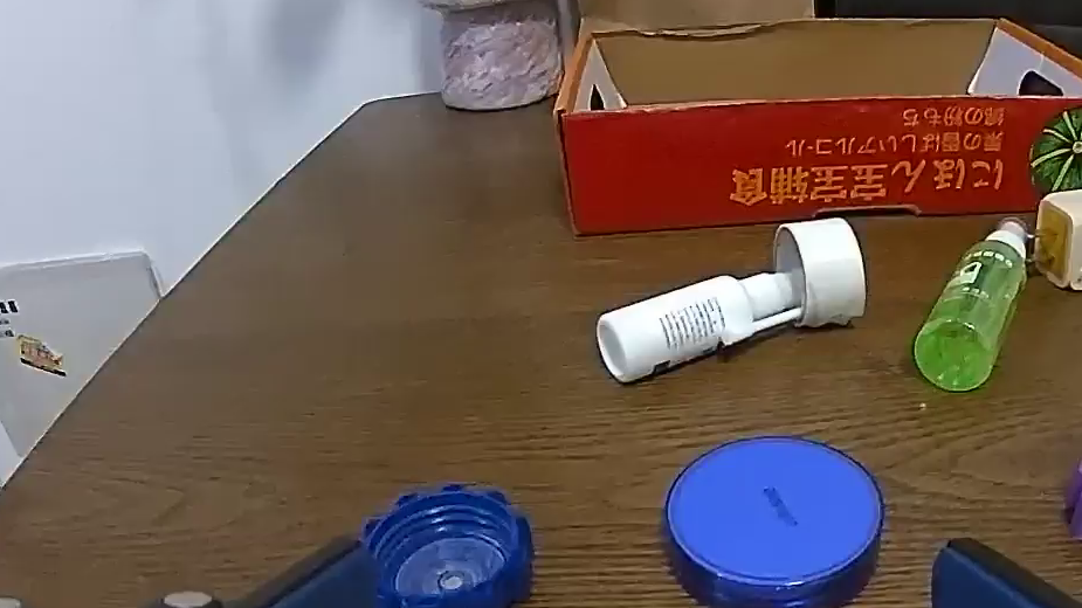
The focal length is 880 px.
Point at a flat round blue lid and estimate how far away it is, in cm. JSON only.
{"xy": [771, 524], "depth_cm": 25.4}
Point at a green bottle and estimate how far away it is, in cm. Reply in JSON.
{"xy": [977, 319], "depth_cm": 32.1}
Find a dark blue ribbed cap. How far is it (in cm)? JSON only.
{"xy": [449, 558], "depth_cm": 25.2}
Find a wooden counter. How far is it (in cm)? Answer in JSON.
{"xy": [449, 275], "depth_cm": 45.4}
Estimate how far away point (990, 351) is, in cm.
31.8
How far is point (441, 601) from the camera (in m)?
0.233
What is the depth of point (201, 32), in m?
0.798
